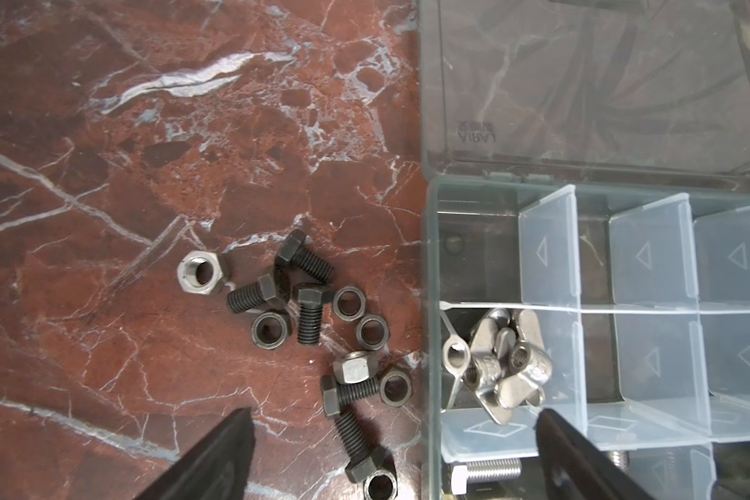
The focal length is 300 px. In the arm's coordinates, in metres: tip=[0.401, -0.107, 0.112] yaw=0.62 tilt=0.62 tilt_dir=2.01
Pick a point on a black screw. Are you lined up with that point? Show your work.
Black screw: at (295, 255)
Spot straight below the gripper: (376, 372)
Offset right in the picture ≈ -0.049 m
Offset up in the picture ≈ 0.064 m
Picture right, in the arm's axes = (cos(yaw), sin(yaw)) = (cos(0.62), sin(0.62)) = (0.814, 0.581)
Picture up, in the arm's axes = (-sin(yaw), cos(yaw)) = (-0.581, 0.814)
Move = offset right × picture right + offset up × picture up = -0.049 × (0.814, 0.581) + 0.064 × (-0.581, 0.814) = (-0.077, 0.024) m
New position = tip + move = (0.401, -0.107) + (-0.077, 0.024) = (0.324, -0.083) m
Length of the move = √((-0.077)² + 0.024²) = 0.081 m
Lined up (within 0.02 m)? 0.081 ≥ 0.02, so no
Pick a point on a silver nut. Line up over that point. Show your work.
Silver nut: at (380, 483)
Spot straight below the gripper: (376, 372)
Offset right in the picture ≈ 0.004 m
Offset up in the picture ≈ -0.065 m
Picture right, in the arm's axes = (cos(yaw), sin(yaw)) = (cos(0.62), sin(0.62)) = (0.814, 0.581)
Picture up, in the arm's axes = (-sin(yaw), cos(yaw)) = (-0.581, 0.814)
Move = offset right × picture right + offset up × picture up = 0.004 × (0.814, 0.581) + (-0.065) × (-0.581, 0.814) = (0.041, -0.051) m
New position = tip + move = (0.401, -0.107) + (0.041, -0.051) = (0.442, -0.158) m
Length of the move = √(0.041² + (-0.051)²) = 0.065 m
Already lined up (within 0.02 m)? 0.065 ≥ 0.02, so no
